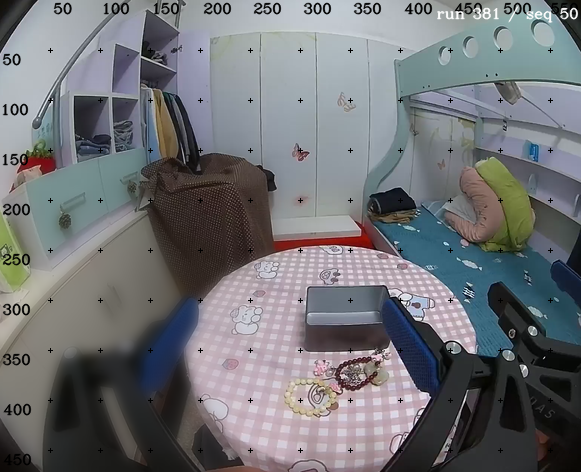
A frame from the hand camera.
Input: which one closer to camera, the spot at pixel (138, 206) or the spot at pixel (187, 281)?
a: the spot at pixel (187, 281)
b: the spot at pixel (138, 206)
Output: b
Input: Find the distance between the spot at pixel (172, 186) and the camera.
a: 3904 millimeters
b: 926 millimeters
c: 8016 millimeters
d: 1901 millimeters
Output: b
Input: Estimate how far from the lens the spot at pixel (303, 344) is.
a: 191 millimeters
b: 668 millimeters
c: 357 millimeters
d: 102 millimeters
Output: c
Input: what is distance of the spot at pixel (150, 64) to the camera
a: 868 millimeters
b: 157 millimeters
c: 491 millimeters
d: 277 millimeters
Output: a
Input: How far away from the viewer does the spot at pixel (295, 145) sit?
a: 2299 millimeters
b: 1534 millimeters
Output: b
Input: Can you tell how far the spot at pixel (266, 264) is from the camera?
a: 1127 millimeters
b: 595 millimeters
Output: b
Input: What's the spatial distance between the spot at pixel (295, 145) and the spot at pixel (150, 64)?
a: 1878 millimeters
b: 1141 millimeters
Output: b
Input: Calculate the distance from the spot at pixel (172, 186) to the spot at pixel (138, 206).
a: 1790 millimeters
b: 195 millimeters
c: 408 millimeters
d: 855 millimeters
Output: b
